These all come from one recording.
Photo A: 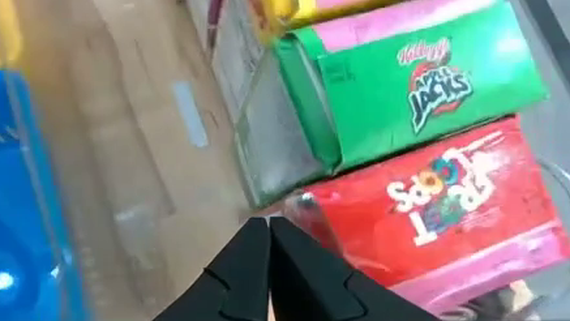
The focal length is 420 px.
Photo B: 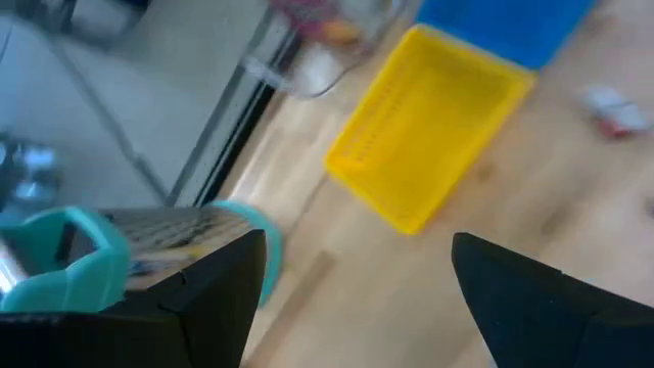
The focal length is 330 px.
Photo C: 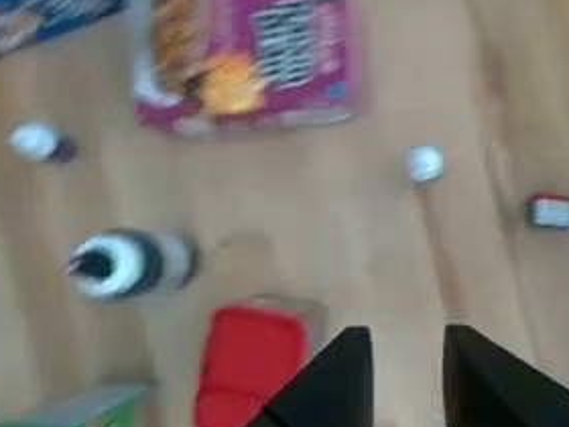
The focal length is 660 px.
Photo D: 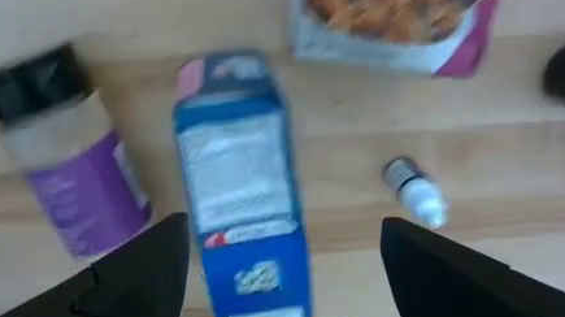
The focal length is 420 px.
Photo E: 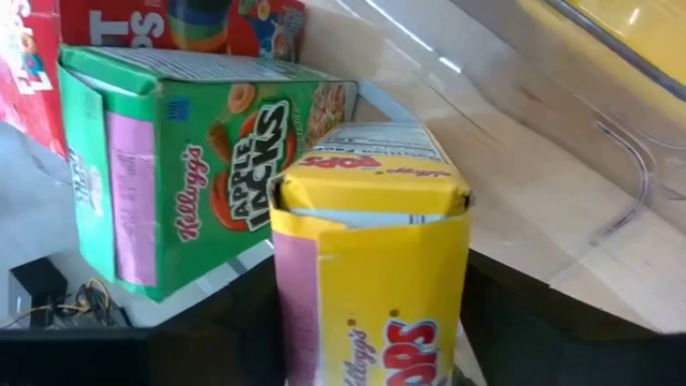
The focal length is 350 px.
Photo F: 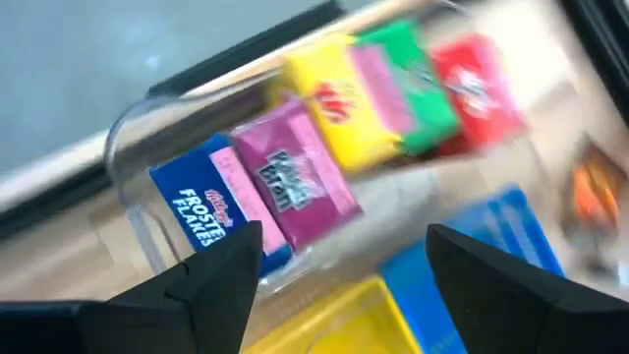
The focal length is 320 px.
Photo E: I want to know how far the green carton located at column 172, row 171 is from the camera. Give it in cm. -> About 9.5 centimetres.
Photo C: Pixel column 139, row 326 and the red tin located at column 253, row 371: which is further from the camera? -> Pixel column 139, row 326.
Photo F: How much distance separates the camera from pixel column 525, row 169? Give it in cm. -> About 35.4 centimetres.
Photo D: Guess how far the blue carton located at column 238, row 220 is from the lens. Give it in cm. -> About 15.8 centimetres.
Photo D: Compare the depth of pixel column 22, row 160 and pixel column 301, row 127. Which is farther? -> Pixel column 301, row 127.
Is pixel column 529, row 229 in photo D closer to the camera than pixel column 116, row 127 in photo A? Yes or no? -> No.
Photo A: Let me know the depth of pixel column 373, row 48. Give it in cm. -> About 11.7 centimetres.
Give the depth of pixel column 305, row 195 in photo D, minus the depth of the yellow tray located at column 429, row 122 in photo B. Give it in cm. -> -8.5 centimetres.
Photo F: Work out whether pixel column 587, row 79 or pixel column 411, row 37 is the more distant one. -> Pixel column 587, row 79.
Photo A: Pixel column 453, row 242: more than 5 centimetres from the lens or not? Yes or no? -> Yes.
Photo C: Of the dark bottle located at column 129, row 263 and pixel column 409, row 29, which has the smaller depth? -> The dark bottle located at column 129, row 263.
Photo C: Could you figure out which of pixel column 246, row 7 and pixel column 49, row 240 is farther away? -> Pixel column 49, row 240.
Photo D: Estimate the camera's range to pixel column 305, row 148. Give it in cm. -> About 23.1 centimetres.
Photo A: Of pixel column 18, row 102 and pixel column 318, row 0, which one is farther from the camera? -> Pixel column 18, row 102.
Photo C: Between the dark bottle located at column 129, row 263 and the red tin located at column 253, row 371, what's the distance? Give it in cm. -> About 7.6 centimetres.
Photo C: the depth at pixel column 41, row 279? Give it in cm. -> About 41.8 centimetres.
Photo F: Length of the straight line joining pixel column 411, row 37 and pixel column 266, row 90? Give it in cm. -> About 14.3 centimetres.
